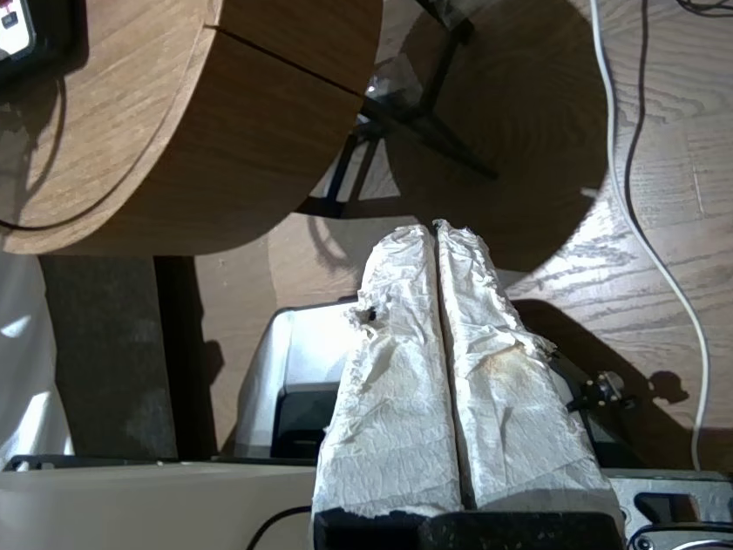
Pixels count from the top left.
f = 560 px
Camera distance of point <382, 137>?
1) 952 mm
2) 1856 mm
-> 1
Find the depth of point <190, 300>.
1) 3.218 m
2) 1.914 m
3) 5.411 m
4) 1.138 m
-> 4
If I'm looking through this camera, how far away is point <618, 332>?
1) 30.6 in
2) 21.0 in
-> 1
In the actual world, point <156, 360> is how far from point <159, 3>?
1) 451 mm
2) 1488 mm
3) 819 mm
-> 3
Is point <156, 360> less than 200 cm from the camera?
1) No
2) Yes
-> 2
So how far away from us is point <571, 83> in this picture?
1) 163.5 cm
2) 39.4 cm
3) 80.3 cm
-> 3
